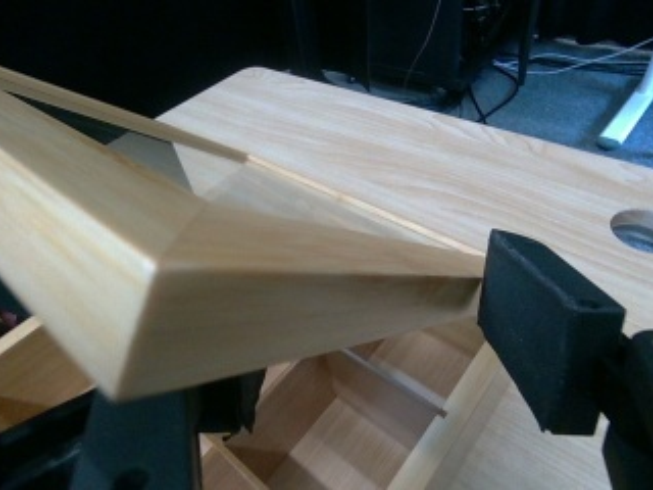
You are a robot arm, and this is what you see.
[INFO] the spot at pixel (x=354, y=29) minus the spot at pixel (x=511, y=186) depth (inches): 42.9
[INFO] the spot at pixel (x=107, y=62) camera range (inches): 41.0
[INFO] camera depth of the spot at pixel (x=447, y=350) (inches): 11.1
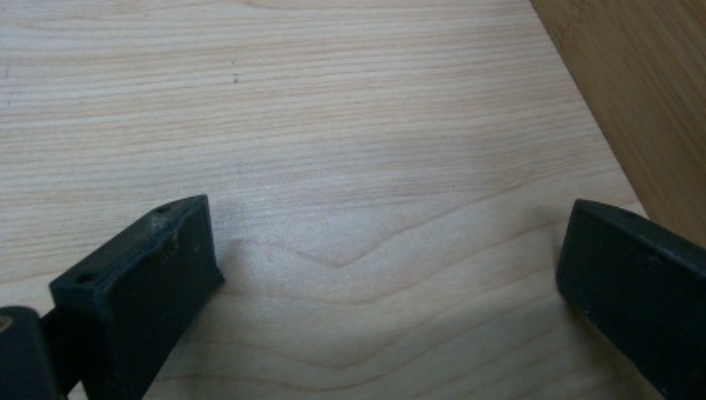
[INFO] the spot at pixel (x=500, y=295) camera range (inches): 4.0
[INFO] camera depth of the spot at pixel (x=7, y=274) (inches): 4.0
